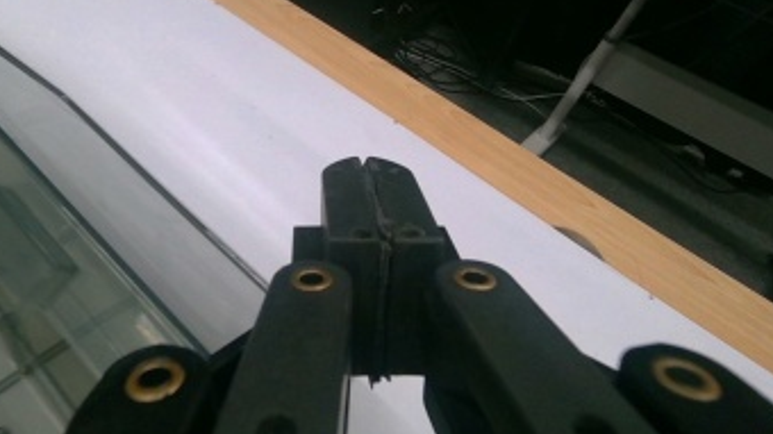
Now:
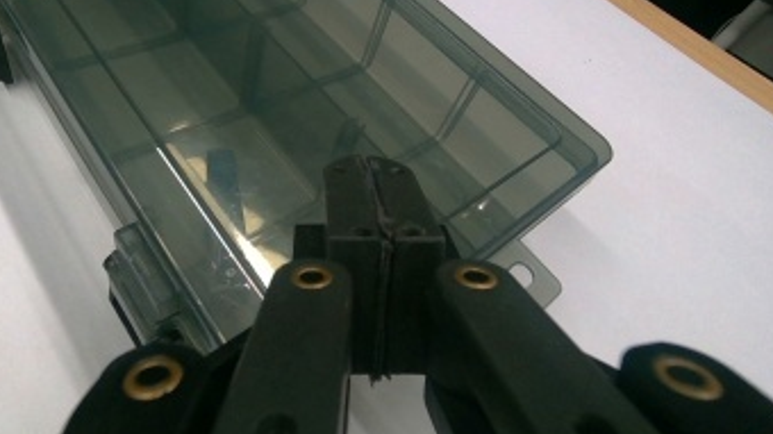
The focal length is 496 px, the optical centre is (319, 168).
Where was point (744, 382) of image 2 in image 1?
on the gripper
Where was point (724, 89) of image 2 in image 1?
[515, 212]
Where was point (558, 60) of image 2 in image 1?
hidden
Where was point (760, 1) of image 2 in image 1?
[605, 41]
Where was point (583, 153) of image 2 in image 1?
hidden
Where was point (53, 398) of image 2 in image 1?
out of view
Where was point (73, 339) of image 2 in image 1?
out of view
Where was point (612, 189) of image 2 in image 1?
hidden
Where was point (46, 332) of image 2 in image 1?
out of view
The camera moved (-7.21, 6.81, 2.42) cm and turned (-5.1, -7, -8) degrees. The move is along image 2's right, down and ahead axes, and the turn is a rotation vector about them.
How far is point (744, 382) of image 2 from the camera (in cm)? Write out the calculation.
Same point in image 1: it moves with the camera, so can't triangulate
Depth by eye ~ 5.3 cm
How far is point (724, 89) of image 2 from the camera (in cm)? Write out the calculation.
Same point in image 1: (515, 212)
Lens distortion: small
Corrected for the turn = (515, 212) rotated by (5.1, 7, 8) degrees = (582, 202)
Parallax in x = 582 - 724 = -142 px
Pixels from centre = 582 - 319 = 263 px
Depth = (focal length * move right - pixels from centre * move ahead) / parallax = (496 * (-7.21) - 263 * 2.42) / (-142) = (-3576.16 - 636.46) / (-142) = -4212.62 / (-142) = 29.7 cm
